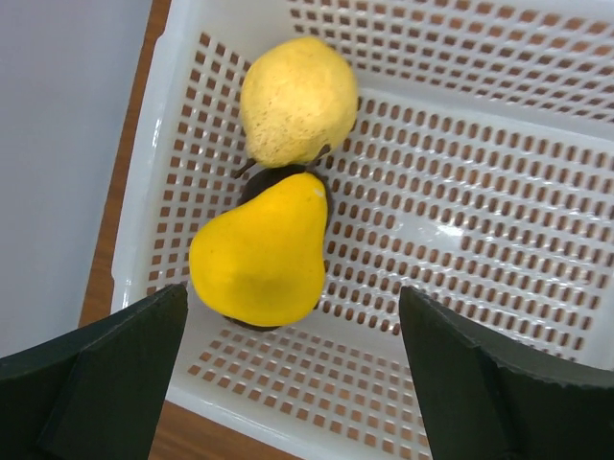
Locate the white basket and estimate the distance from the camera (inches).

(480, 220), 10.6 inches

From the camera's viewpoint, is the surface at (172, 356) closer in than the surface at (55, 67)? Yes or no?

Yes.

